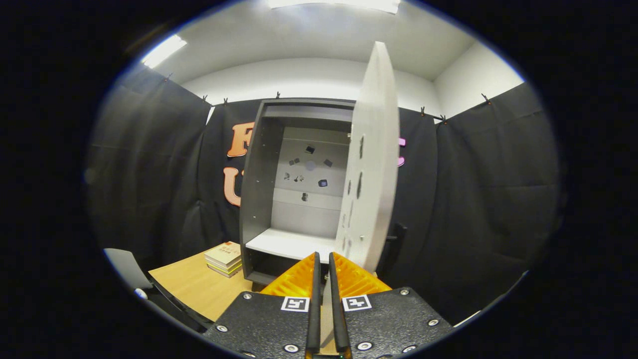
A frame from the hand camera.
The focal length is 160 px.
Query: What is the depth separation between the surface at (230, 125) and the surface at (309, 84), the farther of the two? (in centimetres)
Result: 17.8 cm
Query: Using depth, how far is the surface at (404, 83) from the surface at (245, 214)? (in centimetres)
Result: 203.5 cm
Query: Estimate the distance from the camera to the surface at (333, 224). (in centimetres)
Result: 79.7 cm
